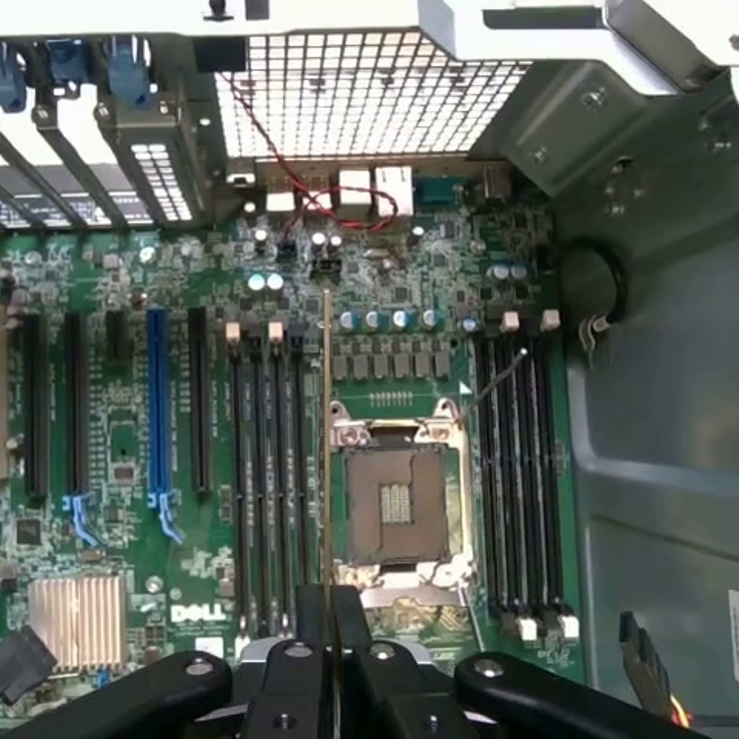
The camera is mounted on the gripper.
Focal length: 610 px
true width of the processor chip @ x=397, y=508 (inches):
1.9
